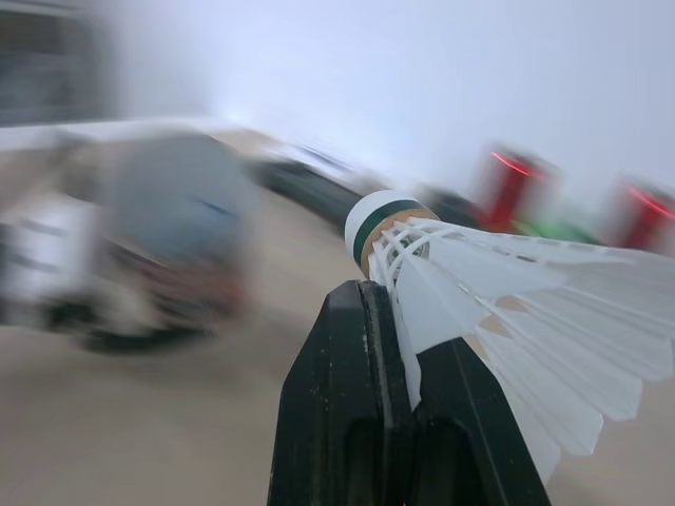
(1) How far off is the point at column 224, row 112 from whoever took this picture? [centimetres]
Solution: 87.7
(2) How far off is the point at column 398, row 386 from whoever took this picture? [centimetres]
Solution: 6.2
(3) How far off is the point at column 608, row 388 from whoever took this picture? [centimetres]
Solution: 10.1
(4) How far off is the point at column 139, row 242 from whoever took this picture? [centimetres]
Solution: 19.8
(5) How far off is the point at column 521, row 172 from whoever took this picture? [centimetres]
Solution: 45.0
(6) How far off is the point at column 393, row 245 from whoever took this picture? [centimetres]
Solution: 9.7
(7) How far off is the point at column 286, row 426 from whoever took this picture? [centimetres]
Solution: 5.9
